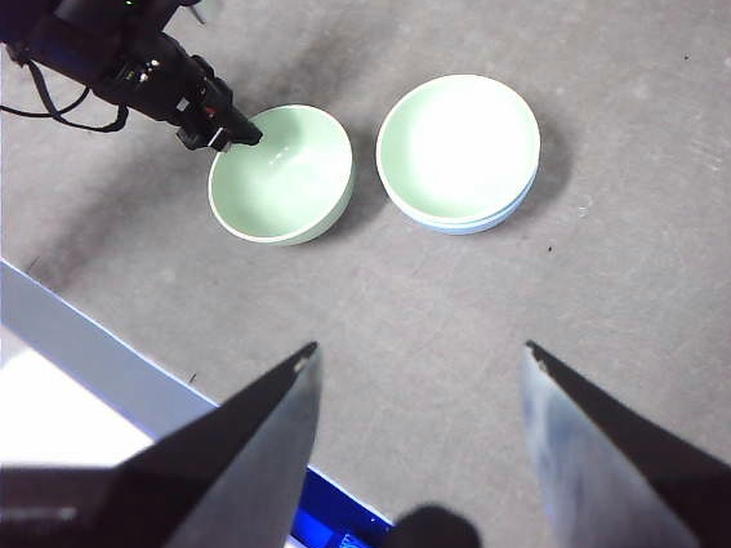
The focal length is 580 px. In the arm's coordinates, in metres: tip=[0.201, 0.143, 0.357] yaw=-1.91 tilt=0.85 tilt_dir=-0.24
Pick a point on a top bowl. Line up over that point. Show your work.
Top bowl: pixel (457, 155)
Spot straight below the gripper: (469, 486)
Gap right in the picture ≈ -0.002 m
Gap up in the picture ≈ 0.288 m
Picture right, in the arm's axes = (cos(yaw), sin(yaw)) = (cos(-1.91), sin(-1.91)) = (-0.333, -0.943)
Picture up, in the arm's axes = (-sin(yaw), cos(yaw)) = (0.943, -0.333)
Move = gap right * picture right + gap up * picture up = -0.002 * (-0.333, -0.943) + 0.288 * (0.943, -0.333) = (0.272, -0.094) m
New position = tip + move = (0.201, 0.143) + (0.272, -0.094) = (0.473, 0.049) m
Distance to move = sqrt(0.272^2 + (-0.094)^2) = 0.288 m
Already lined up (within 0.02 m)? 0.288 >= 0.02, so no
